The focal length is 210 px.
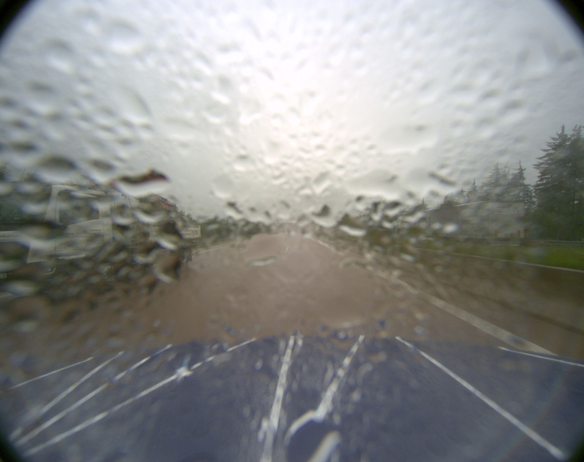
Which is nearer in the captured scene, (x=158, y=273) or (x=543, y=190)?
(x=158, y=273)

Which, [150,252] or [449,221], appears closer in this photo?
[150,252]

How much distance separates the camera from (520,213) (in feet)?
47.5

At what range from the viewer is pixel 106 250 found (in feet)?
19.2

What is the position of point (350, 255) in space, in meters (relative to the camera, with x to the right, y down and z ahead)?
(3.43, 1.36, 12.32)

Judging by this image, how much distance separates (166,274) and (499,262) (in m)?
10.9

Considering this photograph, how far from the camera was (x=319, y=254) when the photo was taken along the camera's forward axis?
1387 cm

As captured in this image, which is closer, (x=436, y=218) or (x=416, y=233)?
(x=436, y=218)

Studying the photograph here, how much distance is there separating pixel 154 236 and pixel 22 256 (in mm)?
3136

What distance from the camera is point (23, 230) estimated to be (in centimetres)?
458

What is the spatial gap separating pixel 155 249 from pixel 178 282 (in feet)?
5.61

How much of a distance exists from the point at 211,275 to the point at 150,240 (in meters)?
2.51

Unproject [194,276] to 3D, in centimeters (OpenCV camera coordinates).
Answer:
(-404, 174, 837)

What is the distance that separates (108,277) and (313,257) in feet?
29.4

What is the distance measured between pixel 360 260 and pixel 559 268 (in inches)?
275

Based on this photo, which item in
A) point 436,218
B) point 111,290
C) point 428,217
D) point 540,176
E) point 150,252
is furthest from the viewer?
point 428,217

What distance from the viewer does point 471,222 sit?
60.6 ft

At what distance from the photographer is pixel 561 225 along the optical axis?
563 inches

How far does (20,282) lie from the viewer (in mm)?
4730

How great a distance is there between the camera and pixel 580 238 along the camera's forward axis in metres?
13.5

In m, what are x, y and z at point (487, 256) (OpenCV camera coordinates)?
(5.30, 0.63, 5.58)

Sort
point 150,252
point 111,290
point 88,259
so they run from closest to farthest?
point 88,259 < point 111,290 < point 150,252

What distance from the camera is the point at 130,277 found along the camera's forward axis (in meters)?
6.59
